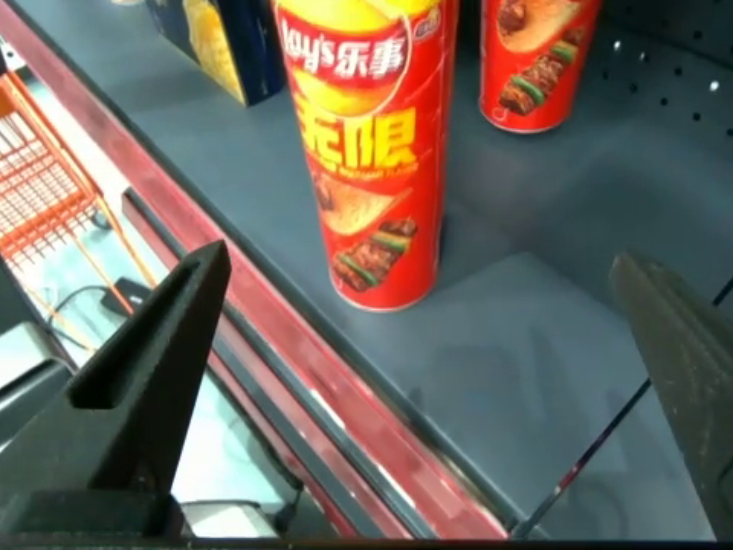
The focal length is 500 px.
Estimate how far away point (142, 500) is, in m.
0.062
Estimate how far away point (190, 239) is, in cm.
36.7
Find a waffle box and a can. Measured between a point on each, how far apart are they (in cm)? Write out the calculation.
Waffle box: pixel (219, 29), depth ≈ 35.6 cm
Can: pixel (538, 31), depth ≈ 29.9 cm
Gap across the image ≈ 21.2 cm
Depth gap = 35.6 - 29.9 = 5.7 cm
Total distance = √(gap across the image² + depth gap²) = √(21.2² + 5.7²) = 22.0 cm
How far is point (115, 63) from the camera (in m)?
0.475
